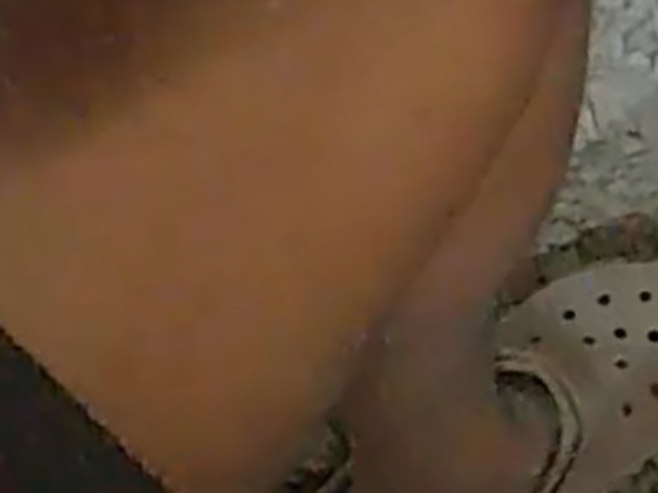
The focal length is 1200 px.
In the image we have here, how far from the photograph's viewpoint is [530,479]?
2.092 ft

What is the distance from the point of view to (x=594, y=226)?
2.551ft

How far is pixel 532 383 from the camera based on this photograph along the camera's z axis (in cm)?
64.1

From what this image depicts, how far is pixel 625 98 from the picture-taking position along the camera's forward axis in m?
0.81

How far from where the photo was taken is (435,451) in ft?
2.12

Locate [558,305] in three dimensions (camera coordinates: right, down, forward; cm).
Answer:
(13.4, 3.4, 69.2)

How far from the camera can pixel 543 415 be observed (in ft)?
2.10

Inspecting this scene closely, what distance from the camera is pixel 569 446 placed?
0.64m

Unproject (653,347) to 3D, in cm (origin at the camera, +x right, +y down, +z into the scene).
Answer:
(18.1, 5.7, 65.8)

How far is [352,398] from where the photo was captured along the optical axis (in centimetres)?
65.5

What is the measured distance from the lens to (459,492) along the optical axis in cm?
64.3
